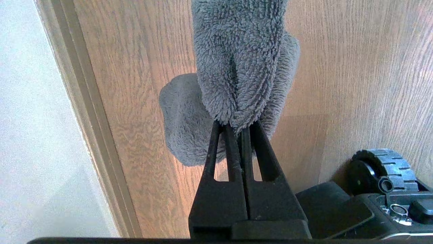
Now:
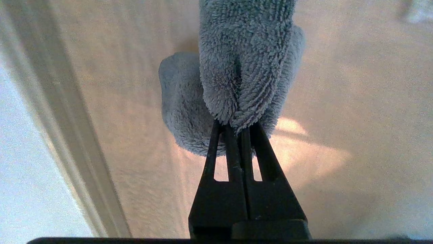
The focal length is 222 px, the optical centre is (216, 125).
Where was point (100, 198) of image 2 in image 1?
[109, 153]
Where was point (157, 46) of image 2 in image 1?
[145, 12]
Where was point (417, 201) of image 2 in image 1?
[362, 119]
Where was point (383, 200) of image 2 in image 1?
[337, 124]
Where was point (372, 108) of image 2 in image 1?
[300, 40]
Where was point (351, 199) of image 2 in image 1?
[312, 127]
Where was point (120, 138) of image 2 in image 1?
[122, 94]
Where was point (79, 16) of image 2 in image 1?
out of view
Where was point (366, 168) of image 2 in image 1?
[313, 93]
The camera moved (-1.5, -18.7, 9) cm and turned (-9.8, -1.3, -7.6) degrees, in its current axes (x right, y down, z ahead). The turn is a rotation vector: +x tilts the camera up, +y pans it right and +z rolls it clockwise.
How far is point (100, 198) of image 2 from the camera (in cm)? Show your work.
Same point in image 1: (109, 153)
Lens distortion: small
Corrected for the turn = (109, 153) rotated by (9.8, 1.3, 7.6) degrees = (115, 101)
Parallax in y = 101 − 198 = -97 px
Pixels from centre = 101 − 125 = -24 px
Depth = (focal length × move down − pixels from centre × move ahead) / parallax = (222 × (-18.7) − (-24) × 9) / (-97) = (-4151.4 − (-216)) / (-97) = -3935.4 / (-97) = 40.6 cm
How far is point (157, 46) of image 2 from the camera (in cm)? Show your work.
Same point in image 1: (145, 12)
Lens distortion: small
Corrected for the turn = (145, 12) rotated by (9.8, 1.3, 7.6) degrees = (163, -49)
Parallax in y = -49 − 46 = -95 px
Pixels from centre = -49 − 125 = -174 px
Depth = (focal length × move down − pixels from centre × move ahead) / parallax = (222 × (-18.7) − (-174) × 9) / (-95) = (-4151.4 − (-1566)) / (-95) = -2585.4 / (-95) = 27.2 cm
